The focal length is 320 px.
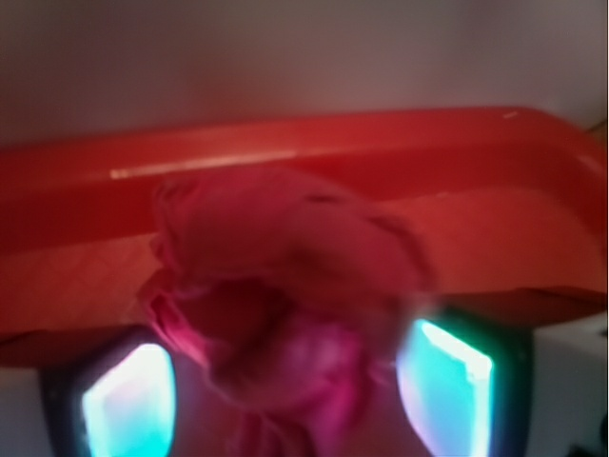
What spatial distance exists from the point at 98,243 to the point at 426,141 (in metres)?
0.088

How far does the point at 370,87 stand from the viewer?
0.075 m

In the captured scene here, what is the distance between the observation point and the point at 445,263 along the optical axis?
89mm

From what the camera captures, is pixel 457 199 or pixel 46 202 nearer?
pixel 46 202

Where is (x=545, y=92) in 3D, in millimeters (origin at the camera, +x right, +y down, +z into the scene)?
(75, -41, 84)

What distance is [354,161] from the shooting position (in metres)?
0.079

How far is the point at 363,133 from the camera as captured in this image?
0.256 ft

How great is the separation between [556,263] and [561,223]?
0.049ft

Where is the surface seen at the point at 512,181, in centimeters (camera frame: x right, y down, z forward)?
(7.2, -1.7, 9.7)

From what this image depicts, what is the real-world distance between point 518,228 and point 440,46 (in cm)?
6.4

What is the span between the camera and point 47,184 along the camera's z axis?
65mm

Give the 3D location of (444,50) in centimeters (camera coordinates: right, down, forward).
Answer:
(3.5, -4.1, 6.8)

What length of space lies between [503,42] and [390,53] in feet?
0.092

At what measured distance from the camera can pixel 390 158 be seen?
0.081 m

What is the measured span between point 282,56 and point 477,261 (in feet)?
0.256

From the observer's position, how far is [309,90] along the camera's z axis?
0.239ft

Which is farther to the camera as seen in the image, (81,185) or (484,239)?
(484,239)

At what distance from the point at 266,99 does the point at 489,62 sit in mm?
55

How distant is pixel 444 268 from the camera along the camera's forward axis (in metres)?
0.089

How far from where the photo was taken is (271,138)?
0.243 feet

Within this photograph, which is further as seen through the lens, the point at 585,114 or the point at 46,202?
the point at 585,114
